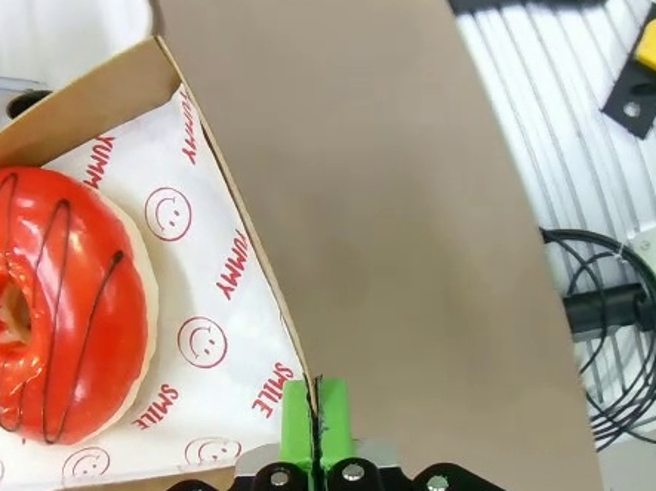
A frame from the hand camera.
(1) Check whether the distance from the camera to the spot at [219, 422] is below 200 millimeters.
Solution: yes
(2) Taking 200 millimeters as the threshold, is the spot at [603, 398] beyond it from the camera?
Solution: yes
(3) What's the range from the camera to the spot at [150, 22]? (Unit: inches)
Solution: 18.0
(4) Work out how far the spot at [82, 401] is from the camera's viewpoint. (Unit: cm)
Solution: 14.8
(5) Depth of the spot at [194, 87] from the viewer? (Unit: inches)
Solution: 19.0
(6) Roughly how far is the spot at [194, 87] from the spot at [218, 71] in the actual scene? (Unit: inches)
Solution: 1.1
